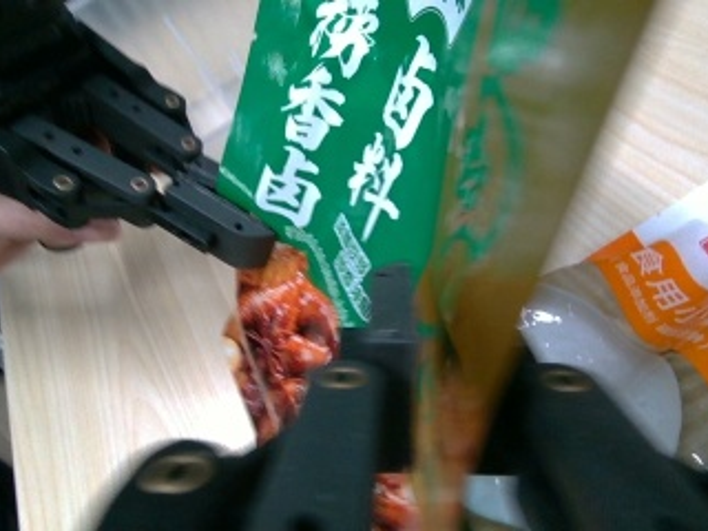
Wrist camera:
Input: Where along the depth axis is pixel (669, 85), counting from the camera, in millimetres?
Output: 258 millimetres
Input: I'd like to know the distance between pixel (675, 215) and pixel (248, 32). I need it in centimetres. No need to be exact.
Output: 32 centimetres
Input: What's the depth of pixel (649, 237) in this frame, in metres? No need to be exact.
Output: 0.21 metres
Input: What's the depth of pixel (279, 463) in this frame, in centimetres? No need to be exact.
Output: 5 centimetres
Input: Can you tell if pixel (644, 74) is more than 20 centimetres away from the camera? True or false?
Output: true
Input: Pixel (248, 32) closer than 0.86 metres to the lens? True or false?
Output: true
